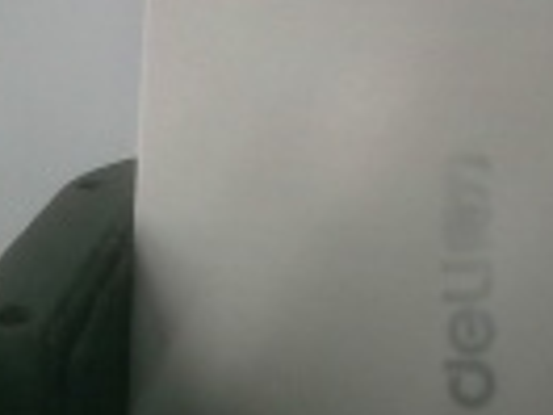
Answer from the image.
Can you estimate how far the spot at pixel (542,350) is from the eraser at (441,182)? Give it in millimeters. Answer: Roughly 18mm in a straight line.
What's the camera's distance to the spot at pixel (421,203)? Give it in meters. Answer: About 0.085m from the camera.
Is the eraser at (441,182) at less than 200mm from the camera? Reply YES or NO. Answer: YES
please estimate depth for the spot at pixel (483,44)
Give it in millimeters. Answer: 86mm from the camera.
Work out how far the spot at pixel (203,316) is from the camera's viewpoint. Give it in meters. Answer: I'd estimate 0.085m.
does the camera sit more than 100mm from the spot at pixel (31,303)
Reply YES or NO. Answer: NO
